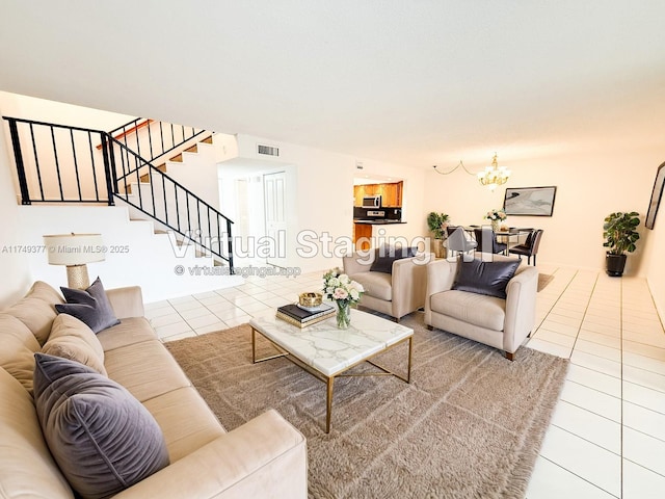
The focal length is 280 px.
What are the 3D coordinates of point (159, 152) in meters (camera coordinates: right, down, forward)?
(-3.32, -1.86, 5.39)

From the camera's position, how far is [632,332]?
112 inches

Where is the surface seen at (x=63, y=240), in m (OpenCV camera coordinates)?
(-2.21, -0.07, 2.31)

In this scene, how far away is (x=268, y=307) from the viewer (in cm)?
360

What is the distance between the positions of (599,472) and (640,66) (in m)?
2.85

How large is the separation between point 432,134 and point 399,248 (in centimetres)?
198

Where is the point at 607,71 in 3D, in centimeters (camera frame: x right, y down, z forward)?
(220, -143, 225)

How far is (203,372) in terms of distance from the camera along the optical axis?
7.02ft

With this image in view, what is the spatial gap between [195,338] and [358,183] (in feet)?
25.2

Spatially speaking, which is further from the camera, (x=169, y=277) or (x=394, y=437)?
(x=169, y=277)

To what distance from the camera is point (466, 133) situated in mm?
4078

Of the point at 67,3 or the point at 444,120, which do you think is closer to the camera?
the point at 67,3

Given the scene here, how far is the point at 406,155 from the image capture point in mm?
5684

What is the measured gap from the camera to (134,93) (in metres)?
2.77

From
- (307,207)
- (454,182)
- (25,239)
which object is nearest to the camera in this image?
(25,239)

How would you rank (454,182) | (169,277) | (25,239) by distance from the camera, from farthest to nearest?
(454,182), (169,277), (25,239)

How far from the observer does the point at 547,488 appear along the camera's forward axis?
4.27 feet

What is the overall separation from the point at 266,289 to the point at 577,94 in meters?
4.30

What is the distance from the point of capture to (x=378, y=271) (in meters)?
3.42

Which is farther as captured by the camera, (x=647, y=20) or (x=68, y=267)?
(x=68, y=267)

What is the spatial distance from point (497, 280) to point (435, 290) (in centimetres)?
55

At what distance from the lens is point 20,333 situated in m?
1.31

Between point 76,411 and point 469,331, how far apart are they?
2.63 m
